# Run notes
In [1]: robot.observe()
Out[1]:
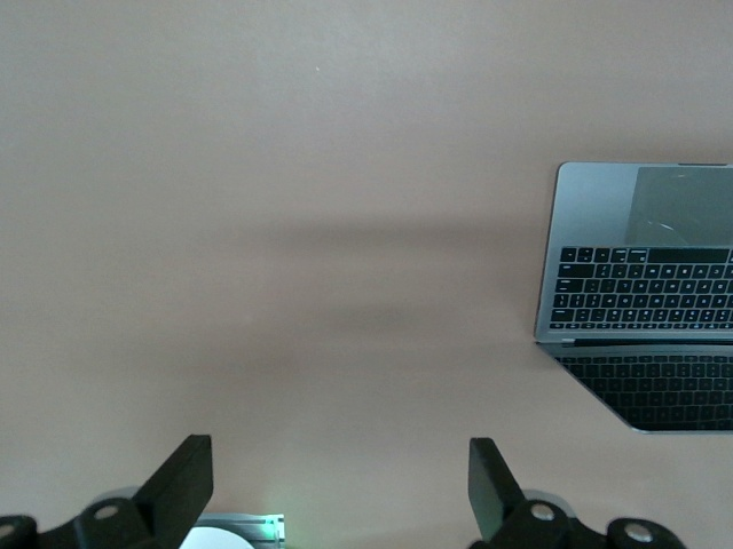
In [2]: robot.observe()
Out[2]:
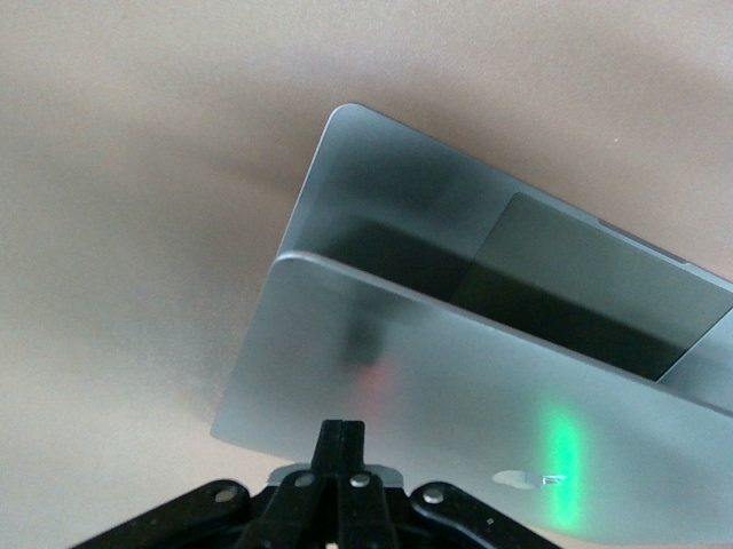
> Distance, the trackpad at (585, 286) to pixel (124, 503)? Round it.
33 cm or so.
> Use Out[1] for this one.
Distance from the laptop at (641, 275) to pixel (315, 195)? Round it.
Just about 38 cm.
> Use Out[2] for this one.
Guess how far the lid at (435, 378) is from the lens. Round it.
Close to 20 cm.
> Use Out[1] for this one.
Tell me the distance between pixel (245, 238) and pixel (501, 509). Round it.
42 cm
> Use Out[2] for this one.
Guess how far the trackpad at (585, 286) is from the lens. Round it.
It's 22 cm away.
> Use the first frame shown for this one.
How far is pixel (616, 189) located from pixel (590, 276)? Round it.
My estimate is 10 cm.
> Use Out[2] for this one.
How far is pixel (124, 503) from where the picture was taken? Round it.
Around 31 cm.
